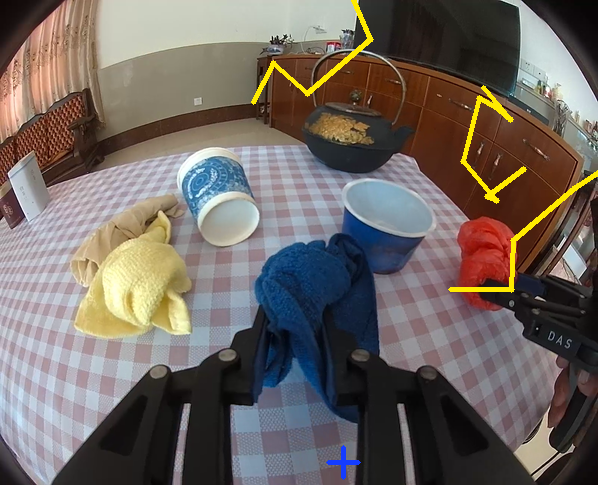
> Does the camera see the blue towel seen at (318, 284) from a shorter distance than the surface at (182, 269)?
Yes.
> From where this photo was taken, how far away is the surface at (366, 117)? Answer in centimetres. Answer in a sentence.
In camera coordinates, the surface at (366, 117) has a depth of 26 cm.
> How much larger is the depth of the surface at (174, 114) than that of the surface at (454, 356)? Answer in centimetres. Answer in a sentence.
Relative to the camera, the surface at (174, 114) is deeper than the surface at (454, 356) by 171 cm.
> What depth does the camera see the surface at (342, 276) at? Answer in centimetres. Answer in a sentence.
The distance from the camera to the surface at (342, 276) is 12 cm.
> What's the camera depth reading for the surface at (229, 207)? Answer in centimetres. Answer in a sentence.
The range from the camera to the surface at (229, 207) is 17 cm.
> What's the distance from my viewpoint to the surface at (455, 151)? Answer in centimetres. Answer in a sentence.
The surface at (455, 151) appears at a camera distance of 75 cm.
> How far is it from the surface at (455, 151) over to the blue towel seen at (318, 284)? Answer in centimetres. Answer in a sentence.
As the crow flies, the surface at (455, 151) to the blue towel seen at (318, 284) is 106 cm.
